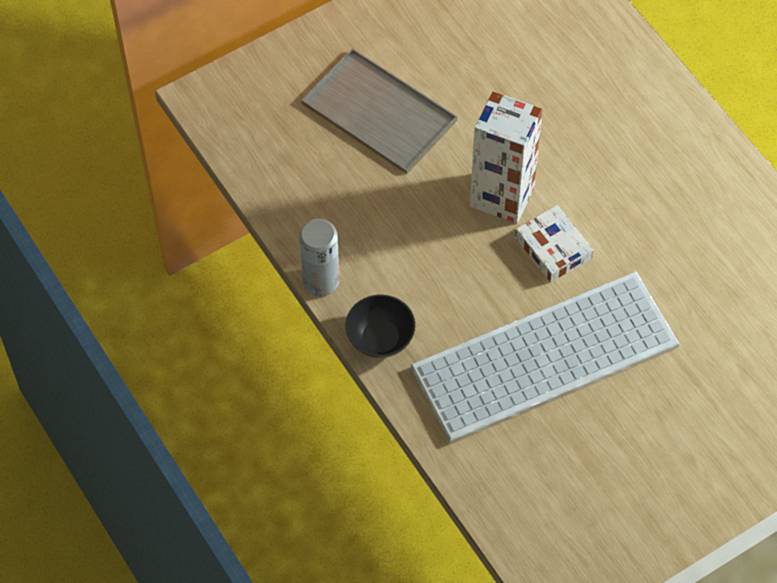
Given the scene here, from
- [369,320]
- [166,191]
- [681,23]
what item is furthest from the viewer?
[681,23]

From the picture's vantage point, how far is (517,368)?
288.7 centimetres

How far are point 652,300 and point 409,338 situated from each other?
355 mm

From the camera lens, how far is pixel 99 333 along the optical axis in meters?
3.692

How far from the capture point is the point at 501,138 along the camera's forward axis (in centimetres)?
285.0

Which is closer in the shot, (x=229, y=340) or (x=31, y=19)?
(x=229, y=340)

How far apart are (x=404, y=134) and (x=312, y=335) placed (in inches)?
27.08

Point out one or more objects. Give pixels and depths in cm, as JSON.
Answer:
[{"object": "box", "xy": [505, 156], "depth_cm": 288.3}, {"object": "keyboard", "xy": [543, 356], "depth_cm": 289.6}]

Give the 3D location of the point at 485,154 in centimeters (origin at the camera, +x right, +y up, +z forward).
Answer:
(13.6, 19.3, 290.0)

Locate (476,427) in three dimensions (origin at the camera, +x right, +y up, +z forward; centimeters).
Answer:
(12.1, -18.7, 284.6)

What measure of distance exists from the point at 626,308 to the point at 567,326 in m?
0.090

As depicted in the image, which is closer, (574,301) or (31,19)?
(574,301)

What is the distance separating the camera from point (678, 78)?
10.326 feet

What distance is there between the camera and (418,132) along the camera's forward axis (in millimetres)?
3098

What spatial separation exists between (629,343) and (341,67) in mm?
636

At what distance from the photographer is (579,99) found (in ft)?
10.267

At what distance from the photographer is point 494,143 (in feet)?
9.405

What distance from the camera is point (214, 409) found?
142.39 inches
